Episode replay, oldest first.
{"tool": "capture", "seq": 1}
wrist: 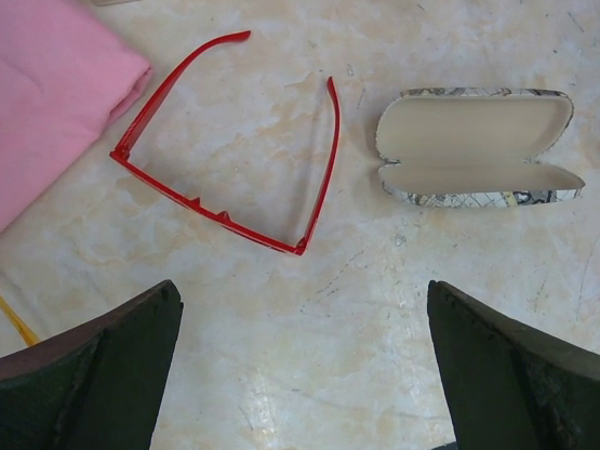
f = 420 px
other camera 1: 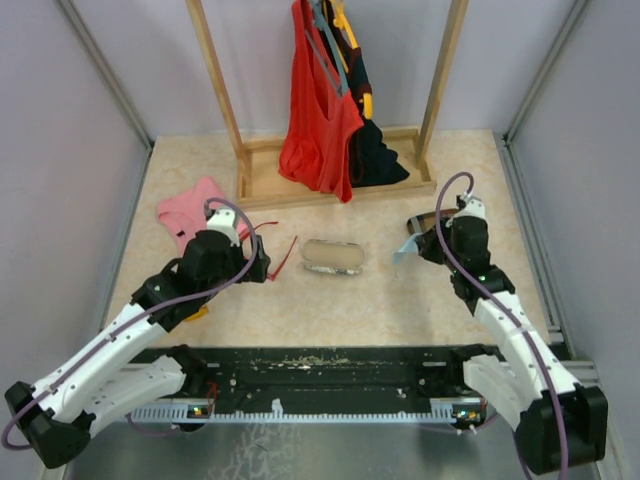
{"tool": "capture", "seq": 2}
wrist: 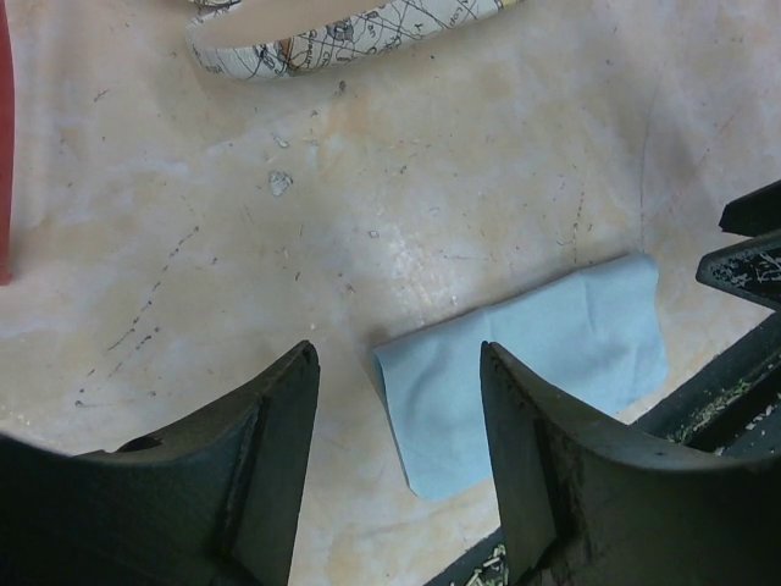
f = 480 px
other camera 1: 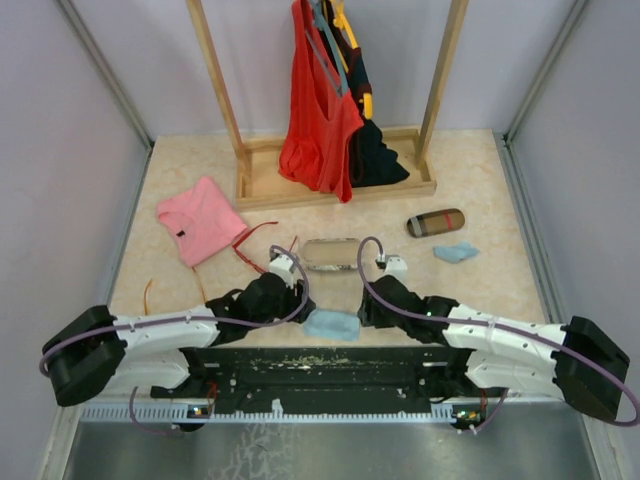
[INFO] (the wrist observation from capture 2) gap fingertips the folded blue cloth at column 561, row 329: 9.1 centimetres.
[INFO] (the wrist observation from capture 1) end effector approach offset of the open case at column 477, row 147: 20.2 centimetres.
